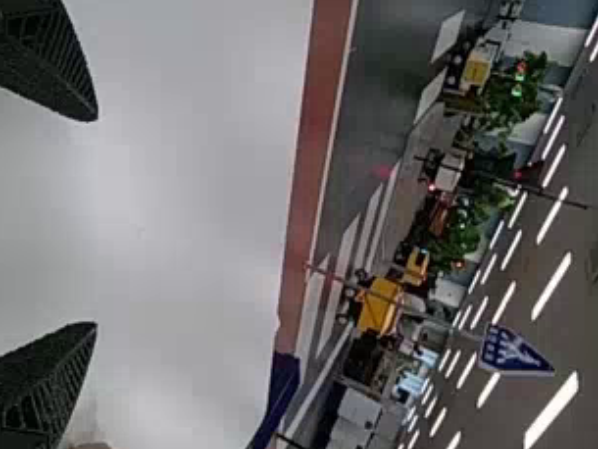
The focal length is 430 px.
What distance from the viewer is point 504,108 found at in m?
8.016

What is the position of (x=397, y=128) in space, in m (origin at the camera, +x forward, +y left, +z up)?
(5.169, -1.156, 1.148)

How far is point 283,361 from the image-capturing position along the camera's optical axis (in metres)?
2.279

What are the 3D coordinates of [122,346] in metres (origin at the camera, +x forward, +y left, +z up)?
(0.356, 0.153, -0.106)

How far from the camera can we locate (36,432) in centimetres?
12.9

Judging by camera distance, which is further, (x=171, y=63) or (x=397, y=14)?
(x=397, y=14)

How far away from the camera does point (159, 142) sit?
311 millimetres

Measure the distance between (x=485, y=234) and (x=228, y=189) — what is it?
916.1 centimetres

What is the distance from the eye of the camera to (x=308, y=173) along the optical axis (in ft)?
10.284

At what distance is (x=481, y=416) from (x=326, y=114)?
5.092m

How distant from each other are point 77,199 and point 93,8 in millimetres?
113

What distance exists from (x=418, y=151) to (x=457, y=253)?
8.722 feet

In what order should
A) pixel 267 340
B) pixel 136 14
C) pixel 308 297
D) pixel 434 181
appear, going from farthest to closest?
pixel 434 181 > pixel 308 297 > pixel 267 340 > pixel 136 14

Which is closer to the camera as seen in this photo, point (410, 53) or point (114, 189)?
point (114, 189)

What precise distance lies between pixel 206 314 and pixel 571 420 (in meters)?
4.882

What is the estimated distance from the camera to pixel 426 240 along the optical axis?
8596mm

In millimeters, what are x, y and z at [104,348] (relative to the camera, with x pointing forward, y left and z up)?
(334, 159, -101)

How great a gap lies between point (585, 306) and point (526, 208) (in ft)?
12.757

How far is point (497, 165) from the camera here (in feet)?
24.268

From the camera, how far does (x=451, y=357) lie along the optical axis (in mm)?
8129

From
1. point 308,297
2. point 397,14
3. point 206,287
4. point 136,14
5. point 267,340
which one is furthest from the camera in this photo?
point 308,297

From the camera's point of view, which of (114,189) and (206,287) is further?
(206,287)

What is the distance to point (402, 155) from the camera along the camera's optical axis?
19.838ft
